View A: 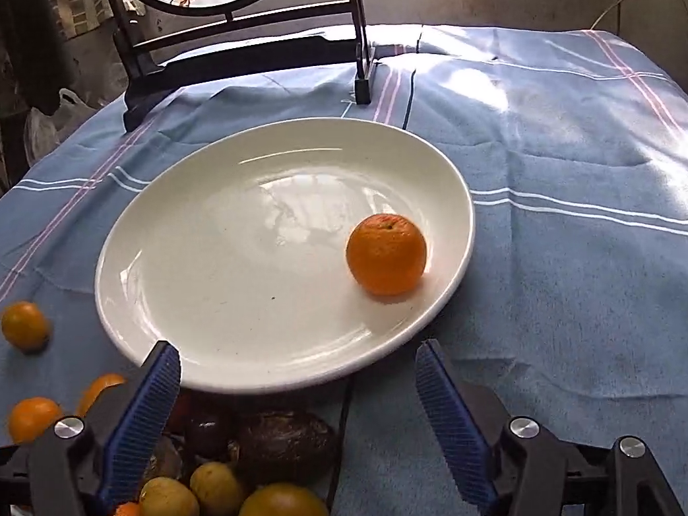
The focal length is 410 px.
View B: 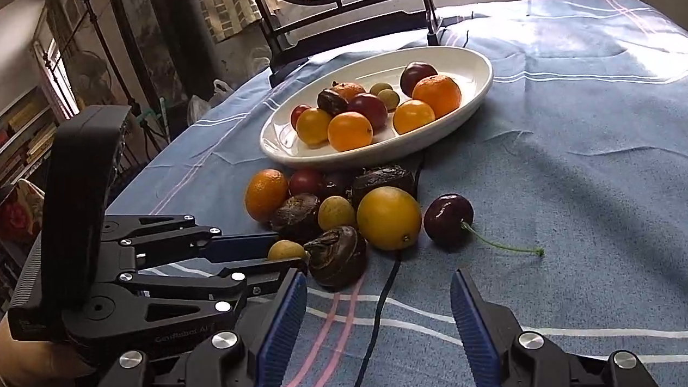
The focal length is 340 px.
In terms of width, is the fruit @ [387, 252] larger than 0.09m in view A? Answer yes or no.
No
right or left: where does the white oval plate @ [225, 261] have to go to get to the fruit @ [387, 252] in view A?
right
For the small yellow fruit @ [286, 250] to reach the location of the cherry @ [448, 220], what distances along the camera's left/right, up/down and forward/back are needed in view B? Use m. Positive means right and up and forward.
(+0.098, +0.021, -0.023)
